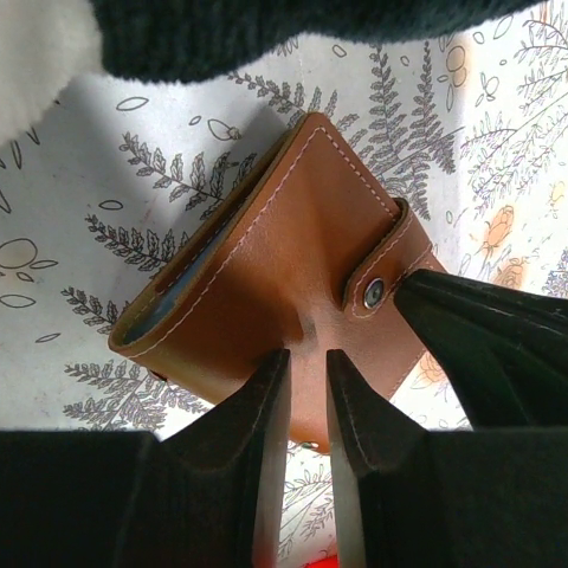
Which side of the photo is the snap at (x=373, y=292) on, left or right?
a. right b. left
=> a
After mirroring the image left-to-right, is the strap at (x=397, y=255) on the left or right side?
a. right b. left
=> b
